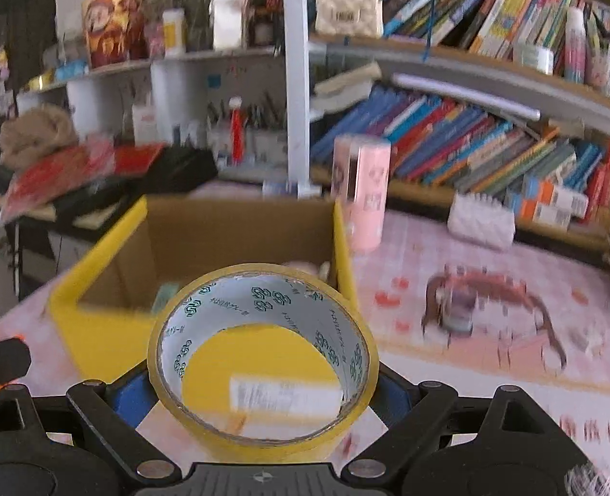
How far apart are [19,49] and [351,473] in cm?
211.7

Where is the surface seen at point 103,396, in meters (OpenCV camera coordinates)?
(-0.056, 0.042, 0.083)

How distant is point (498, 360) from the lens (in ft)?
1.161

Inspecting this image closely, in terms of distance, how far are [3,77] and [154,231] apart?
1.910 metres

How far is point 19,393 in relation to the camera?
0.202ft

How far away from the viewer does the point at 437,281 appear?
19.19 inches

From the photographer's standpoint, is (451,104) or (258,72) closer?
(451,104)

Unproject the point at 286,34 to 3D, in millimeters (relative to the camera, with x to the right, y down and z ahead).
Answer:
(-22, -406, 600)

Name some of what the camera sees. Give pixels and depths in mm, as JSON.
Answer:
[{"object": "pink canister", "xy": [363, 195], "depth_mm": 499}, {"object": "white pouch", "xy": [483, 221], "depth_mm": 569}, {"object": "printed mat", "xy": [490, 344], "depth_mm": 377}, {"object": "box", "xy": [206, 258], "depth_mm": 447}]

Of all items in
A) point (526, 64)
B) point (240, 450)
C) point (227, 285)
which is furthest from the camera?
point (526, 64)

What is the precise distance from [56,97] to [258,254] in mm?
1227

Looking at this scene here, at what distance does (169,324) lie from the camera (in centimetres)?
12.3

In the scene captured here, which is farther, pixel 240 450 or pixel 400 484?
pixel 240 450

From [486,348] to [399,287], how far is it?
146 millimetres

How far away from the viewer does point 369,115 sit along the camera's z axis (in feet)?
2.345

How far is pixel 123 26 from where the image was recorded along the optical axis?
760mm

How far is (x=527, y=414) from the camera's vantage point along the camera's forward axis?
0.068 m

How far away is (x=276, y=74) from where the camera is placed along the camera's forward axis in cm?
93.2
